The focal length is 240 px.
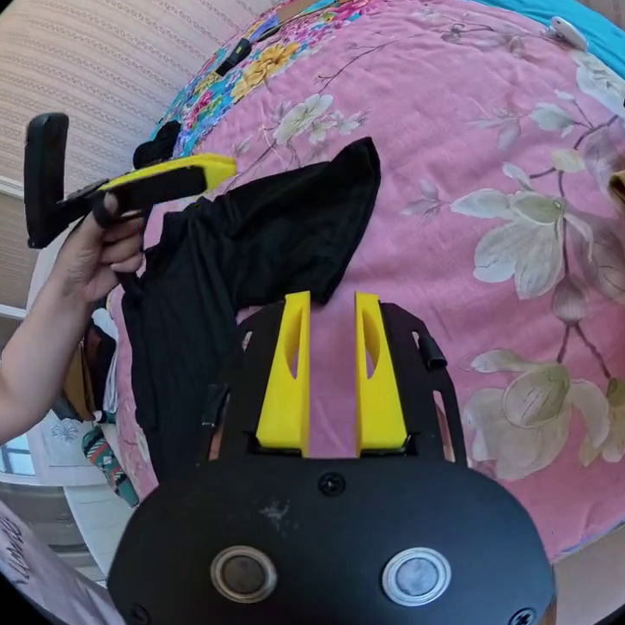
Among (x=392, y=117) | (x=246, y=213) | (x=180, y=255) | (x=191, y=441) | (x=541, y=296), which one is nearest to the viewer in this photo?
(x=541, y=296)

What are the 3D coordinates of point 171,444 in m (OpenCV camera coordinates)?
(-0.271, 0.251, 0.382)

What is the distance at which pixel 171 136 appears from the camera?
62.9 centimetres

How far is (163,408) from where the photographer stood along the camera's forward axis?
41.5 centimetres

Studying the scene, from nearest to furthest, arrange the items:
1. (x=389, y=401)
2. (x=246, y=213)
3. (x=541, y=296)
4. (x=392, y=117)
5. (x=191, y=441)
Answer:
(x=389, y=401) → (x=541, y=296) → (x=392, y=117) → (x=246, y=213) → (x=191, y=441)

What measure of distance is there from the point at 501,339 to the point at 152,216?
81.5 cm

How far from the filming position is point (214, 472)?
4.9 cm

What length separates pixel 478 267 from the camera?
0.141 meters

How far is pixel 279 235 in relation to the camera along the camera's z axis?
25.4 cm

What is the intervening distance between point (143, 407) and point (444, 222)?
63.6 cm

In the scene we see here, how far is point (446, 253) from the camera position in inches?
6.12

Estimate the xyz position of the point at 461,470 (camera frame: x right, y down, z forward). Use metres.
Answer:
(0.035, 0.039, 0.044)

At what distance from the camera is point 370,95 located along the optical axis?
0.209 metres

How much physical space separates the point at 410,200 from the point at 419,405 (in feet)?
0.567

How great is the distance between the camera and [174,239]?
0.392m

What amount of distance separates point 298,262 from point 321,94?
25.8cm

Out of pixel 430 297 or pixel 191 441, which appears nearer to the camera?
pixel 430 297

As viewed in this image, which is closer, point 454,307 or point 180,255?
point 454,307

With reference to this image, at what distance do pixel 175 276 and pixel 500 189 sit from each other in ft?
1.613

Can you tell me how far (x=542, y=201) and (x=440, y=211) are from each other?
8.2cm

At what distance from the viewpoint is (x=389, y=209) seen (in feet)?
0.618

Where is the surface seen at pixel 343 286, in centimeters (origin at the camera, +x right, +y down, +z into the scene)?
(2.6, -2.2, 20.4)
